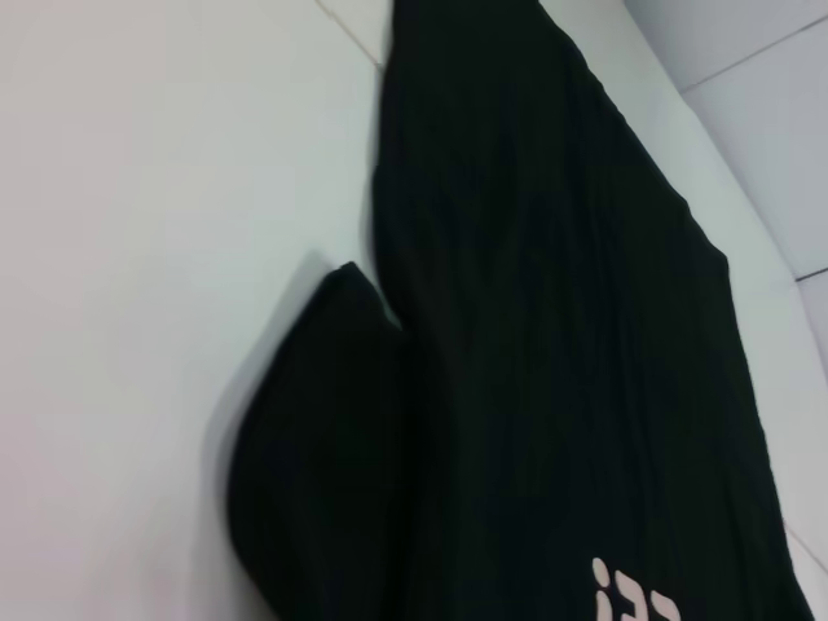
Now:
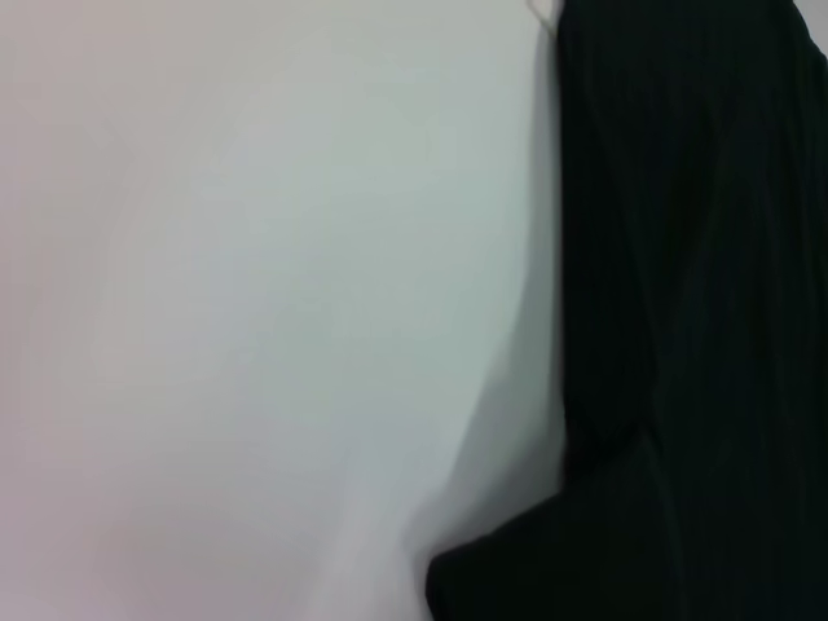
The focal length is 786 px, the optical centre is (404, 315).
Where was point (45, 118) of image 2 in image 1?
[20, 146]
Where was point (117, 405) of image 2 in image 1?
[98, 360]
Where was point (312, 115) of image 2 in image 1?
[211, 140]
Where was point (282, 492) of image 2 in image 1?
[223, 425]
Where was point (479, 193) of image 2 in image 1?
[343, 199]
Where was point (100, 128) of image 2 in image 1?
[59, 153]
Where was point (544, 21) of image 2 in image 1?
[378, 62]
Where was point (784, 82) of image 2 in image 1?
[570, 107]
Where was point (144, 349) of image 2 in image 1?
[112, 319]
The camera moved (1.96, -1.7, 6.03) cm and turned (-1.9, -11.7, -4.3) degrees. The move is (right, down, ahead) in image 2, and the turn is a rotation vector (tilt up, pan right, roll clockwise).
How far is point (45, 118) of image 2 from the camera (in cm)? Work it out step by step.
In image 1: (20, 146)
Lens distortion: small
Corrected for the turn = (20, 146) rotated by (1.9, 11.7, 4.3) degrees = (214, 111)
Parallax in x = 214 - 45 = 169 px
Pixels from centre = 214 - 404 = -190 px
Depth = (focal length * move right - pixels from centre * move ahead) / parallax = (786 * 1.96 - (-190) * 6.03) / 169 = (1540.56 - (-1145.7)) / 169 = 2686.26 / 169 = 15.9 cm
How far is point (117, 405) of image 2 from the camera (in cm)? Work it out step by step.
In image 1: (98, 360)
Lens distortion: small
Corrected for the turn = (98, 360) rotated by (1.9, 11.7, 4.3) degrees = (270, 316)
Parallax in x = 270 - 117 = 153 px
Pixels from centre = 270 - 404 = -134 px
Depth = (focal length * move right - pixels from centre * move ahead) / parallax = (786 * 1.96 - (-134) * 6.03) / 153 = (1540.56 - (-808.02)) / 153 = 2348.58 / 153 = 15.4 cm
